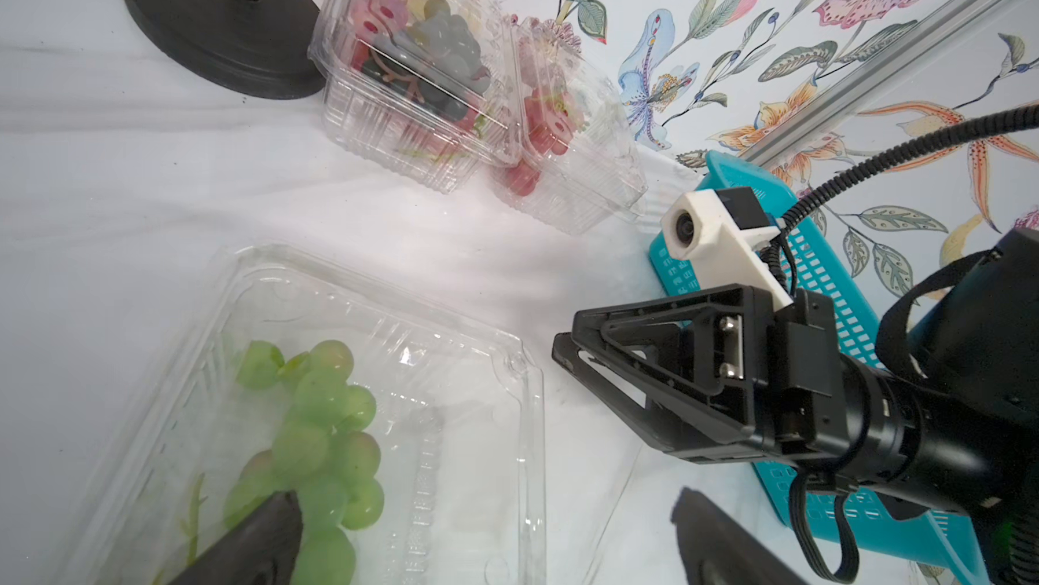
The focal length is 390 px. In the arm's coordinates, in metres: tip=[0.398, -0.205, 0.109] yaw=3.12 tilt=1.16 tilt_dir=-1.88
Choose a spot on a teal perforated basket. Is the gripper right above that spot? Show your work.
Teal perforated basket: at (935, 539)
Spot straight below the gripper: (359, 542)
Gap right in the picture ≈ 0.345 m
Gap up in the picture ≈ 0.008 m
Picture right, in the arm's axes = (cos(yaw), sin(yaw)) = (cos(3.12), sin(3.12)) = (-1.000, 0.022)
Picture up, in the arm's axes = (-sin(yaw), cos(yaw)) = (-0.022, -1.000)
Move = gap right × picture right + gap up × picture up = 0.345 × (-1.000, 0.022) + 0.008 × (-0.022, -1.000) = (-0.345, 0.000) m
Target = tip + move = (0.398, -0.205) + (-0.345, 0.000) = (0.053, -0.205) m
Distance to move = √((-0.345)² + 0.000²) = 0.345 m
Lined up (within 0.02 m)? 0.345 ≥ 0.02, so no
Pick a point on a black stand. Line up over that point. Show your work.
Black stand: at (221, 10)
Spot straight below the gripper: (359, 542)
Gap right in the picture ≈ -0.134 m
Gap up in the picture ≈ 0.239 m
Picture right, in the arm's axes = (cos(yaw), sin(yaw)) = (cos(3.12), sin(3.12)) = (-1.000, 0.022)
Picture up, in the arm's axes = (-sin(yaw), cos(yaw)) = (-0.022, -1.000)
Move = gap right × picture right + gap up × picture up = -0.134 × (-1.000, 0.022) + 0.239 × (-0.022, -1.000) = (0.129, -0.242) m
Target = tip + move = (0.398, -0.205) + (0.129, -0.242) = (0.527, -0.447) m
Distance to move = √(0.129² + (-0.242)²) = 0.274 m
Lined up already (within 0.02 m)? 0.274 ≥ 0.02, so no
